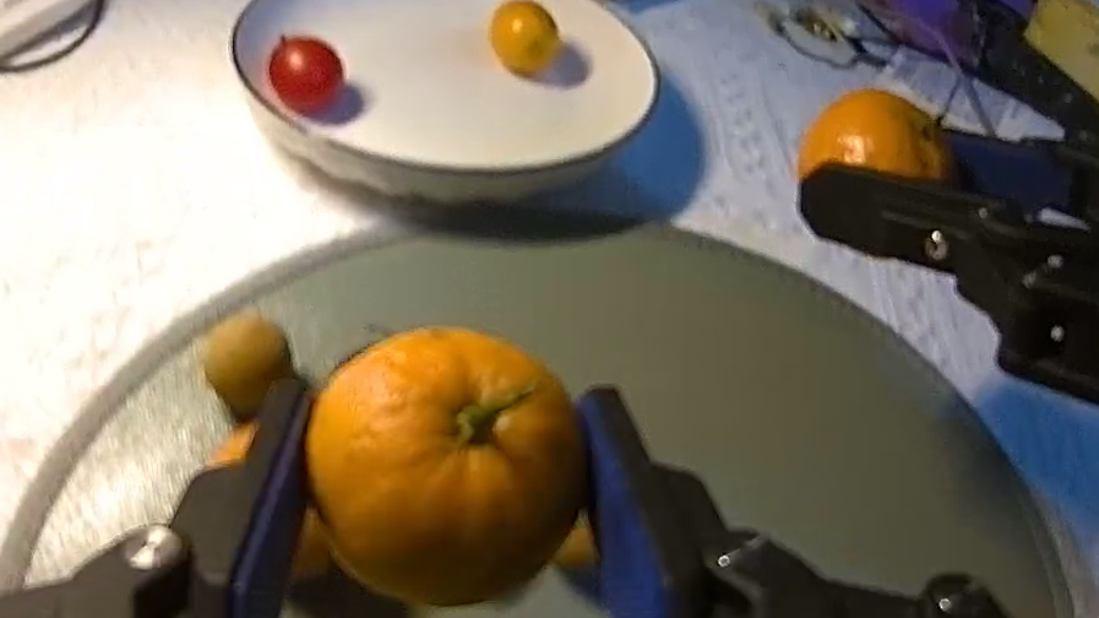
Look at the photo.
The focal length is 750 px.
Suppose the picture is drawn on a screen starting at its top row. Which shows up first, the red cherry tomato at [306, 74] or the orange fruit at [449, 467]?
the red cherry tomato
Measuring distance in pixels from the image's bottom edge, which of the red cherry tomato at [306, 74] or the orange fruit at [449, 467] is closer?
the orange fruit
